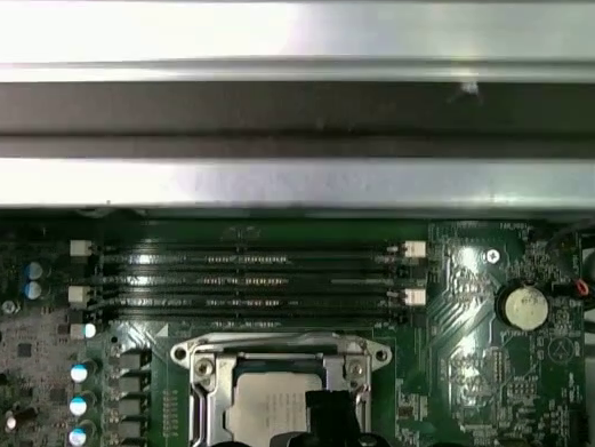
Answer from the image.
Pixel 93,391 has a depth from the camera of 21.1 cm.
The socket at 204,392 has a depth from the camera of 20.6 cm.
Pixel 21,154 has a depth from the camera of 6.6 cm.
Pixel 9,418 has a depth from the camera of 20.0 cm.
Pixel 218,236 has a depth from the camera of 21.4 cm.
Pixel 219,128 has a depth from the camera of 6.5 cm.
